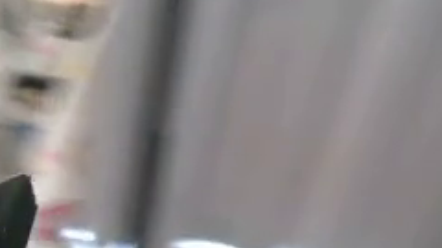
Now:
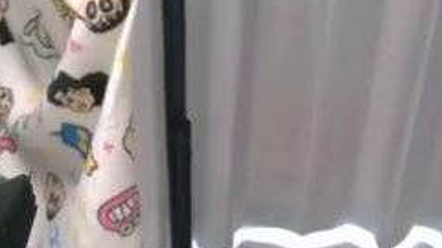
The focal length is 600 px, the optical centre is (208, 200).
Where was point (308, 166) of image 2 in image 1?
[263, 191]
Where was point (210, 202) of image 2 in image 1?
[162, 211]
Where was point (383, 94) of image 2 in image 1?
[346, 135]
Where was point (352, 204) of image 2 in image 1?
[300, 231]
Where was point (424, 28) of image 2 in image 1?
[395, 79]
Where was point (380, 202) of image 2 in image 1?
[326, 238]
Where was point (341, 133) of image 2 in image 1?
[300, 165]
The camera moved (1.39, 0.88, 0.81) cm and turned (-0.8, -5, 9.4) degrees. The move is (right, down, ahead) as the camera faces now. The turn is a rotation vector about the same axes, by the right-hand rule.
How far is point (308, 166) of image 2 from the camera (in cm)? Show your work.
Match in image 1: (263, 191)
Lens distortion: small
With the camera's turn undone = (263, 191) rotated by (0.8, 5, -9.4) degrees = (313, 169)
Shift in x = 313 - 308 = 5 px, too small to triangulate
Depth by eye: about 152.0 cm
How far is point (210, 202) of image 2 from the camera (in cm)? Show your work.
Match in image 1: (162, 211)
Lens distortion: small
With the camera's turn undone = (162, 211) rotated by (0.8, 5, -9.4) degrees = (216, 206)
Shift in x = 216 - 210 = 6 px, too small to triangulate
Depth by eye: about 149.9 cm
